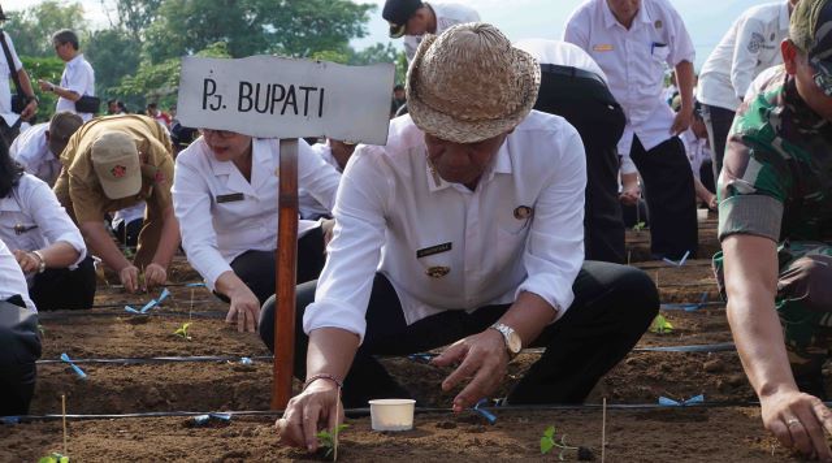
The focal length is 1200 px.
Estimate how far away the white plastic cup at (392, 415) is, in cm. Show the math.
Opposite edges: (369, 413), (414, 413)
Real size across the line of sight: about 11.4 cm
Size in pixels = 414 - 369 = 45 px
Depth = focal length * real size / size in pixels = 1200 * 11.4 / 45 = 304.0 cm
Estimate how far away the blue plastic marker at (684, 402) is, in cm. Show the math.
Opposite edges: (657, 402), (704, 399)
Real size across the line of sight: about 13.4 cm
Size in pixels = sqrt((704 - 657)^2 + (402 - 399)^2) = 47 px
Depth = focal length * real size / size in pixels = 1200 * 13.4 / 47 = 342.1 cm
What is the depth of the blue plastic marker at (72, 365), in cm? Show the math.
Opposite edges: (61, 354), (86, 379)
Real size across the line of sight: about 13.0 cm
Size in pixels = sqrt((86 - 61)^2 + (379 - 354)^2) = 35 px
Depth = focal length * real size / size in pixels = 1200 * 13.0 / 35 = 445.7 cm
